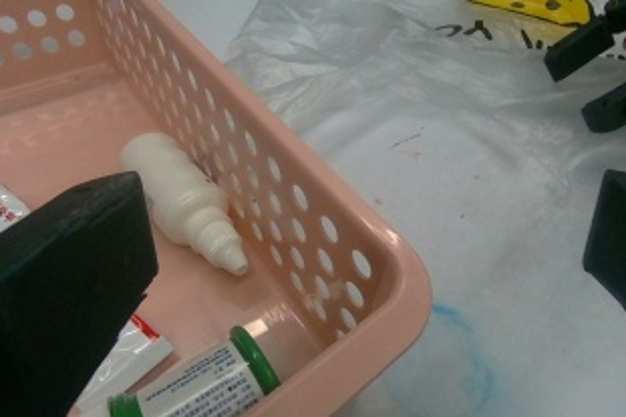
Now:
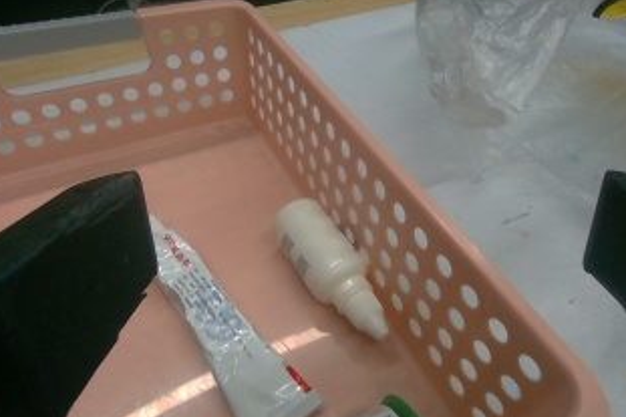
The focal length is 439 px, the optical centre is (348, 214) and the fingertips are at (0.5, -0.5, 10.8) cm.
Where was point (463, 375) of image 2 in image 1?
[320, 296]
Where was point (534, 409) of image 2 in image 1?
[371, 308]
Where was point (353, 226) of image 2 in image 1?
[207, 156]
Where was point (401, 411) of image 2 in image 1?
[240, 343]
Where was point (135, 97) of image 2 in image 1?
out of view
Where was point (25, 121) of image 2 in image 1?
out of view
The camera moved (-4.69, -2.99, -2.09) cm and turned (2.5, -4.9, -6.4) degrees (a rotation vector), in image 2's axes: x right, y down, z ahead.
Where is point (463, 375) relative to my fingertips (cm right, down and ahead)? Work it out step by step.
Same point in image 1: (320, 296)
Lens distortion: small
Corrected for the turn = (320, 296) rotated by (-2.5, 4.9, 6.4) degrees = (347, 314)
Disparity in x = 347 − 463 = -116 px
Pixels from centre = 347 − 348 = -1 px
Depth = (focal length × move right − pixels from centre × move ahead) / disparity = (439 × (-4.69) − (-1) × (-2.09)) / (-116) = (-2058.91 − 2.09) / (-116) = -2061 / (-116) = 17.8 cm
Right of the camera = (x − centre x) × depth / focal length = (463 − 348) × 17.8 / 439 = 4.7 cm
Down from the camera = (y − centre y) × depth / focal length = (375 − 214) × 17.8 / 439 = 6.5 cm
Offset = (right, down, depth) − fingertips = (4.7, 6.5, 17.8) − (0.5, -0.5, 10.8) = (4.2, 7.0, 7.0) cm
Between the fingers? no
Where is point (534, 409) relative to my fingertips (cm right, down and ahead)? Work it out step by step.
Same point in image 1: (371, 308)
Lens distortion: small
Corrected for the turn = (371, 308) rotated by (-2.5, 4.9, 6.4) degrees = (397, 333)
Disparity in x = 397 − 534 = -137 px
Pixels from centre = 397 − 348 = 49 px
Depth = (focal length × move right − pixels from centre × move ahead) / disparity = (439 × (-4.69) − 49 × (-2.09)) / (-137) = (-2058.91 − (-102.41)) / (-137) = -1956.5 / (-137) = 14.3 cm
Right of the camera = (x − centre x) × depth / focal length = (534 − 348) × 14.3 / 439 = 6.1 cm
Down from the camera = (y − centre y) × depth / focal length = (409 − 214) × 14.3 / 439 = 6.4 cm
Offset = (right, down, depth) − fingertips = (6.1, 6.4, 14.3) − (0.5, -0.5, 10.8) = (5.6, 6.9, 3.5) cm
Between the fingers? no
